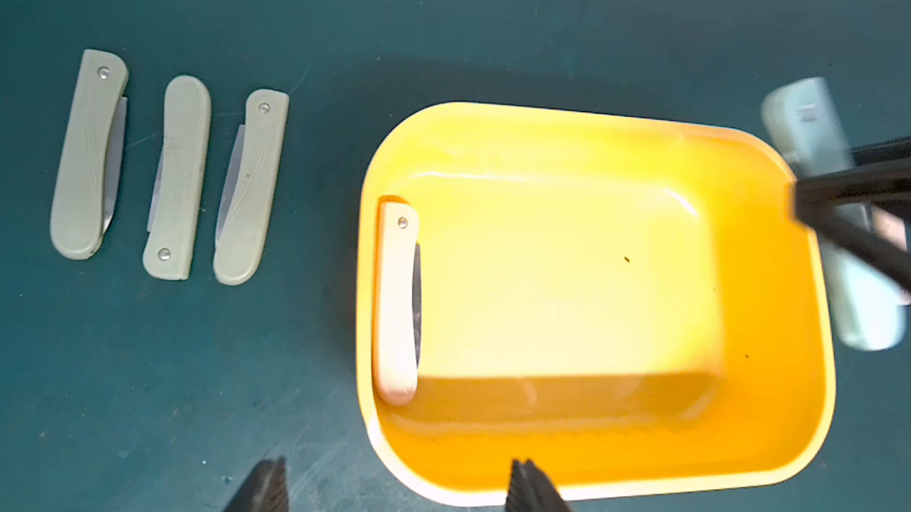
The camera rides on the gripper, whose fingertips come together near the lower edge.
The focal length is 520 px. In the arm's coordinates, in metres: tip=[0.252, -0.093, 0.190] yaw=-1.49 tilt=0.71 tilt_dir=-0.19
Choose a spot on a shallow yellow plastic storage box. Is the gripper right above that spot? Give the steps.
Shallow yellow plastic storage box: at (626, 351)
Spot straight below the gripper: (325, 387)
Gap right in the picture ≈ 0.173 m
Gap up in the picture ≈ 0.014 m
Picture right, in the arm's axes = (cos(yaw), sin(yaw)) = (cos(-1.49), sin(-1.49)) = (0.081, -0.997)
Picture up, in the arm's axes = (-sin(yaw), cos(yaw)) = (0.997, 0.081)
Move = gap right × picture right + gap up × picture up = 0.173 × (0.081, -0.997) + 0.014 × (0.997, 0.081) = (0.028, -0.171) m
Target = tip + move = (0.252, -0.093) + (0.028, -0.171) = (0.280, -0.264) m
Length of the move = √(0.028² + (-0.171)²) = 0.173 m
Lined up (within 0.02 m)? 0.173 ≥ 0.02, so no
